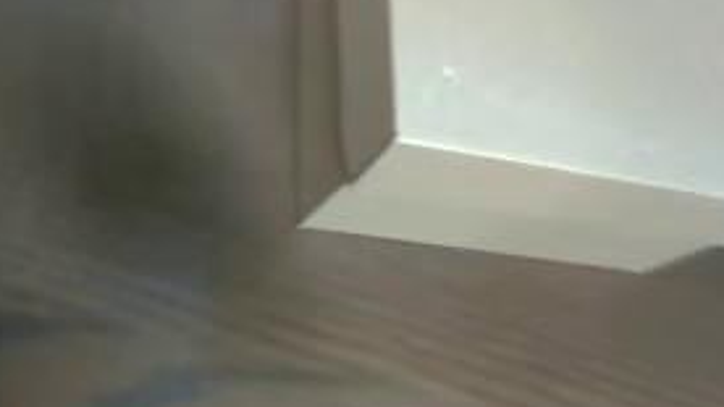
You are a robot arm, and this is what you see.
Between the point at column 536, row 256 and the point at column 263, row 292, the lens is nearest to the point at column 263, row 292.
Seen from the camera, the point at column 77, row 361 lies at a depth of 32 cm.
From the look of it, the point at column 205, row 279 is 36 cm from the camera.
